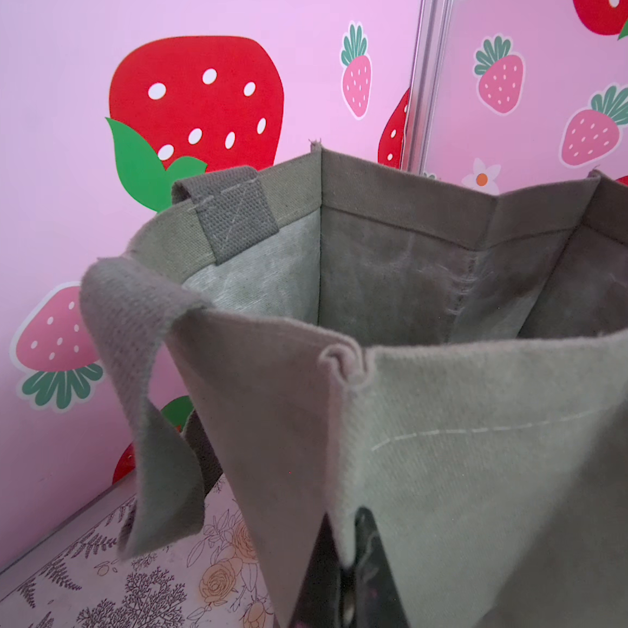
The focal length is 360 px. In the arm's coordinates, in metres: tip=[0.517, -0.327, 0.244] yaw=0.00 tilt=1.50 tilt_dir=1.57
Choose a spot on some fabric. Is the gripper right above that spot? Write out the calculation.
Fabric: pixel (619, 466)
Spot straight below the gripper: (354, 519)
Offset right in the image ~ 0.084 m
Offset up in the image ~ 0.019 m
Image right, in the arm's axes = (cos(yaw), sin(yaw)) = (cos(0.00), sin(0.00)) = (1.000, 0.000)
Image up, in the arm's axes = (-sin(yaw), cos(yaw)) = (0.000, 1.000)
Move = offset right * image right + offset up * image up = 0.084 * (1.000, 0.000) + 0.019 * (0.000, 1.000) = (0.084, 0.019) m
Target = tip + move = (0.517, -0.327) + (0.084, 0.019) = (0.601, -0.308) m
Length of the move = sqrt(0.084**2 + 0.019**2) = 0.086 m
Lined up (within 0.02 m)? 0.086 >= 0.02, so no
